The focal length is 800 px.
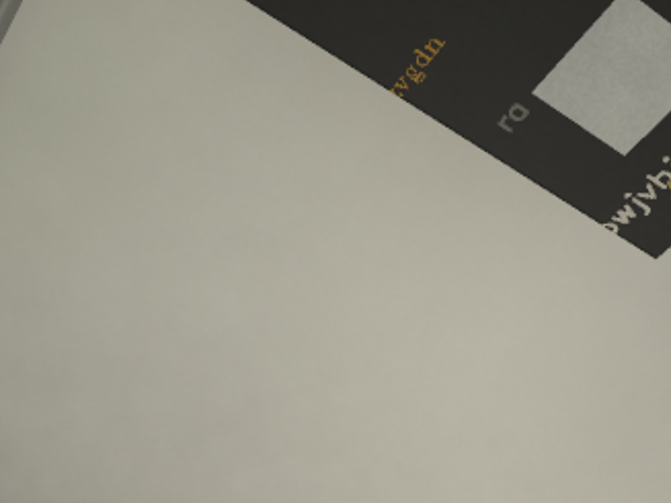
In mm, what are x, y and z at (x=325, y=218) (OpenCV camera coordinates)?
(-2, -8, 192)

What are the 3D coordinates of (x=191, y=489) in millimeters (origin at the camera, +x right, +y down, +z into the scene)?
(-45, 75, 254)

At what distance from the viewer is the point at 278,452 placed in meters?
0.24

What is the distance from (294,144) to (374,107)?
0.066ft

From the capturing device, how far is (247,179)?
18.5 cm

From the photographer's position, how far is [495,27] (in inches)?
4.87

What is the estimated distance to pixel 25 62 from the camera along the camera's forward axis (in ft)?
0.55

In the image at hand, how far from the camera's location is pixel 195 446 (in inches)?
9.53

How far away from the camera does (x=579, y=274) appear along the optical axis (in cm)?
20.3

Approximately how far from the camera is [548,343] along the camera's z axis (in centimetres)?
21.7

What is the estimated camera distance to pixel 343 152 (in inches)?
7.12

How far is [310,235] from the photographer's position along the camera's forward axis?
19.5 centimetres

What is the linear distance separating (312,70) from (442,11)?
51 millimetres

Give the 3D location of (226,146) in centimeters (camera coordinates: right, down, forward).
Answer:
(-2.5, -2.4, 18.0)
